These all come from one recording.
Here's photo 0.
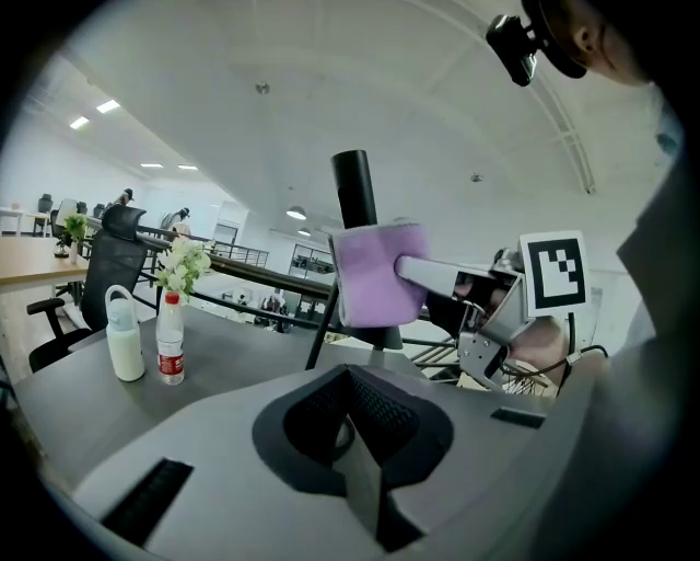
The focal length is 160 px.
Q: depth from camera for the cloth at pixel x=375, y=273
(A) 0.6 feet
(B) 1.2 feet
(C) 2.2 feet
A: A
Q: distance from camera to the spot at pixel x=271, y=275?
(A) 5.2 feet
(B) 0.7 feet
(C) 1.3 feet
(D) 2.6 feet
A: D
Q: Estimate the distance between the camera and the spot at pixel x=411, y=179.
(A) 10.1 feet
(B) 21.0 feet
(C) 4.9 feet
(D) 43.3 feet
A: A
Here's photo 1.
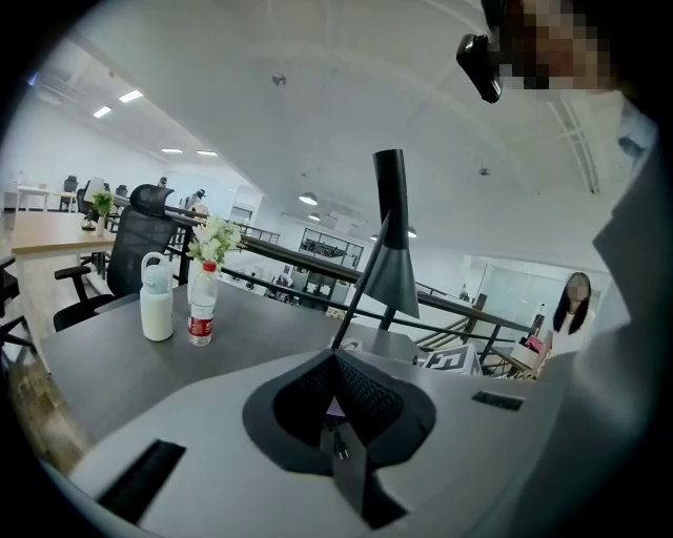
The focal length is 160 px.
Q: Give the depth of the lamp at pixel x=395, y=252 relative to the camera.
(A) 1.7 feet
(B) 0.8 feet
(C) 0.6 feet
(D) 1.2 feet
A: B
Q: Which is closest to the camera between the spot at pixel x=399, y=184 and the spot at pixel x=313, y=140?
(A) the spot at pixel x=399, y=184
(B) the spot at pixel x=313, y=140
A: A
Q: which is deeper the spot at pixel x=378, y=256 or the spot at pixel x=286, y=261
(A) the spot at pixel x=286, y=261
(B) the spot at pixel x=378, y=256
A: A
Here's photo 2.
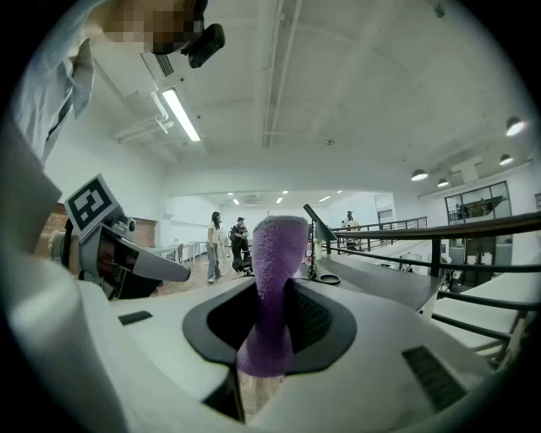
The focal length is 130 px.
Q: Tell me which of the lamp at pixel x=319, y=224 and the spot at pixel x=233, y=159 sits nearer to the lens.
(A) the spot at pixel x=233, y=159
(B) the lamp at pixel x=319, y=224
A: B
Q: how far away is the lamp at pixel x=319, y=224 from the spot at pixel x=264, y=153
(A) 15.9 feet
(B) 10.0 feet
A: B
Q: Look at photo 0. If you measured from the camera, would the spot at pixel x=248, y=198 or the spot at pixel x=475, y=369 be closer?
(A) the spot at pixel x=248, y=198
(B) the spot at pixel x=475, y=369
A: B
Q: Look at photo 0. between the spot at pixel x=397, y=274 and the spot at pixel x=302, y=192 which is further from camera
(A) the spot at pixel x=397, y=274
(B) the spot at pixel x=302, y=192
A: B
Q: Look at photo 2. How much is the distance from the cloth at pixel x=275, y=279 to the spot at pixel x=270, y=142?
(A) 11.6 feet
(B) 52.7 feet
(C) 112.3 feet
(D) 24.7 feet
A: A
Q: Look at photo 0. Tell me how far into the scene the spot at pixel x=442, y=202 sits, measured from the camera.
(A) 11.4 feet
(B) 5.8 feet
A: A
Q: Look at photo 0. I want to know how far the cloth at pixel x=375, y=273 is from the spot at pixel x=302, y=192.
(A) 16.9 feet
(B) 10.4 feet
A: A
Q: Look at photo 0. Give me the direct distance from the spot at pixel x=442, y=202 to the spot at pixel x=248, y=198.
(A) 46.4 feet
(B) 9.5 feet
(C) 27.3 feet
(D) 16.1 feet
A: D
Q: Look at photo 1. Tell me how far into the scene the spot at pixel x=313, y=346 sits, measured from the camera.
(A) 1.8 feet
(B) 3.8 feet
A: A
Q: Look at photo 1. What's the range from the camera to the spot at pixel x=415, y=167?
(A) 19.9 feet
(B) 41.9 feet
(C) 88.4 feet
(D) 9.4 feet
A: D
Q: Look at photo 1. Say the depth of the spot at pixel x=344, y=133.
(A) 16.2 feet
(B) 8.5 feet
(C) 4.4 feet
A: B
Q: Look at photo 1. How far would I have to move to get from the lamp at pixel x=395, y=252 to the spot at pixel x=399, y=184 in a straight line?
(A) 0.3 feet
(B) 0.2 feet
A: A
